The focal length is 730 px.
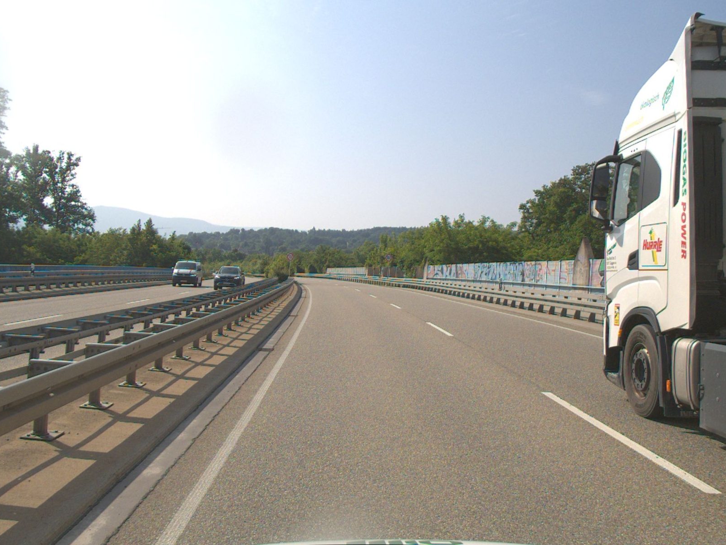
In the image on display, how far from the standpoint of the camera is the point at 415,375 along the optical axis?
10804 mm

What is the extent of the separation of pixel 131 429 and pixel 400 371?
5311 millimetres

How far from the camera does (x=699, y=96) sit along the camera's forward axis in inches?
277

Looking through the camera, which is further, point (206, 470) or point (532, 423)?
point (532, 423)

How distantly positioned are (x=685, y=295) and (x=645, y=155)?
173 cm

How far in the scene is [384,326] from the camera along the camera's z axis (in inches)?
770

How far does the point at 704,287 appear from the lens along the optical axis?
6.79m

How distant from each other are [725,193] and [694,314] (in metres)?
1.16

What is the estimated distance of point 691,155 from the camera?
282 inches

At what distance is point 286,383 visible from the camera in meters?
9.98

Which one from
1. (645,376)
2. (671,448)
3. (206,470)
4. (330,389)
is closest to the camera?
(206,470)

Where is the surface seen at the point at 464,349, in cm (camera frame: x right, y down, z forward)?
(199, 144, 1443)

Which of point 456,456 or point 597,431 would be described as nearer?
point 456,456

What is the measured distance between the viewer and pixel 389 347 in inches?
574

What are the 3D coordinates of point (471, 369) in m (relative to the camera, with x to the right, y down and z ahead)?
(1.70, 1.45, 11.48)

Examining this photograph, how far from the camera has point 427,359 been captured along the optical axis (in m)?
12.7

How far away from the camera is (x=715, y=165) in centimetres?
661

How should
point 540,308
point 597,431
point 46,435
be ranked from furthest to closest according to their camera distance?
point 540,308
point 597,431
point 46,435

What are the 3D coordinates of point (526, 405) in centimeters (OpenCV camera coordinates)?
(191, 147, 853)

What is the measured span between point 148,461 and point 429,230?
6306 cm

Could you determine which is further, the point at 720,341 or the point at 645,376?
the point at 645,376

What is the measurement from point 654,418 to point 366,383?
3756mm

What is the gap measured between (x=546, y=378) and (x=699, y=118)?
4672 millimetres
